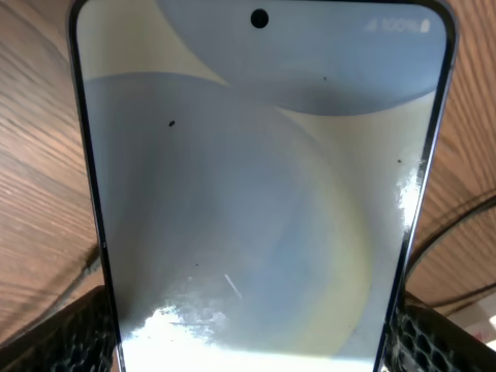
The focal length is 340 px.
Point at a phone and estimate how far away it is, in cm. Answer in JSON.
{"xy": [261, 102], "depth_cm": 6.7}
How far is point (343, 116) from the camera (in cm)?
6.8
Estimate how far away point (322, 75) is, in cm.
6.5
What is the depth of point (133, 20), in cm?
6.4
